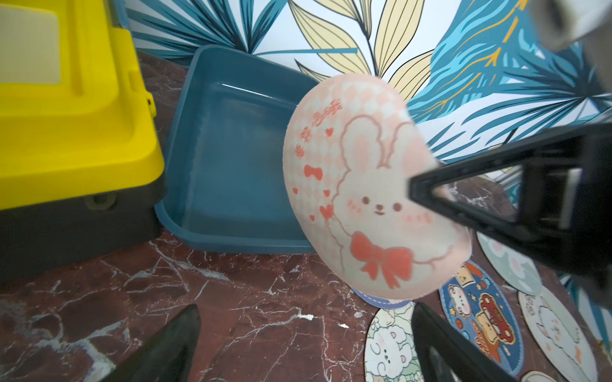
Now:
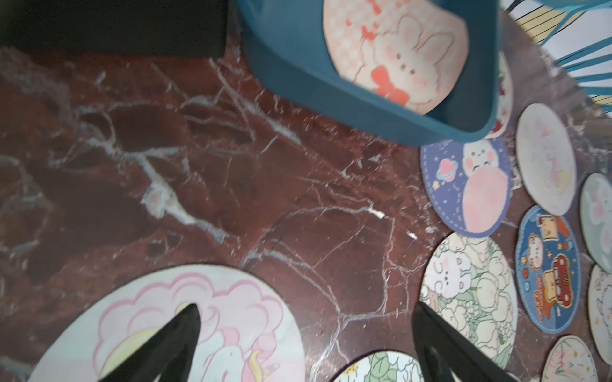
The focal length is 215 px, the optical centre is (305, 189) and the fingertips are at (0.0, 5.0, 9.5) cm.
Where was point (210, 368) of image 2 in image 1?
out of view
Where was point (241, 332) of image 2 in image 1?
out of view
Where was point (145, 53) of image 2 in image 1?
[94, 255]
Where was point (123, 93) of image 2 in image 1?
[74, 291]
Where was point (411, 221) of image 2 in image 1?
[339, 312]
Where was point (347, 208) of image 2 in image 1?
[279, 321]
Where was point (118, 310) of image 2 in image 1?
out of view
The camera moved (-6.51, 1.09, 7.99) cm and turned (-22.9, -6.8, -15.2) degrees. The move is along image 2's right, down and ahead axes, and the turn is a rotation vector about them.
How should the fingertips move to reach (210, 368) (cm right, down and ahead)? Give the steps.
Same point in image 1: out of view, so can't triangulate
Depth by eye ≈ 15.9 cm
Right of the camera ≈ -7.0 cm
Down from the camera ≈ 12.5 cm
Offset = (right, down, depth) − fingertips = (-7.0, 12.5, 15.9) − (0.0, 5.0, 9.5) = (-7.0, 7.5, 6.4) cm
Is that point where the fingertips would close? no
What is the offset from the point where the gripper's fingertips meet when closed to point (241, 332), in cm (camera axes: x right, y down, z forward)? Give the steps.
Same point in image 1: out of view, so can't triangulate
Depth by eye ≈ 16.9 cm
Right of the camera ≈ -5.0 cm
Down from the camera ≈ 10.6 cm
Offset = (right, down, depth) − fingertips = (-5.0, 10.6, 16.9) − (0.0, 5.0, 9.5) = (-5.0, 5.6, 7.4) cm
Is that point where the fingertips would close? no
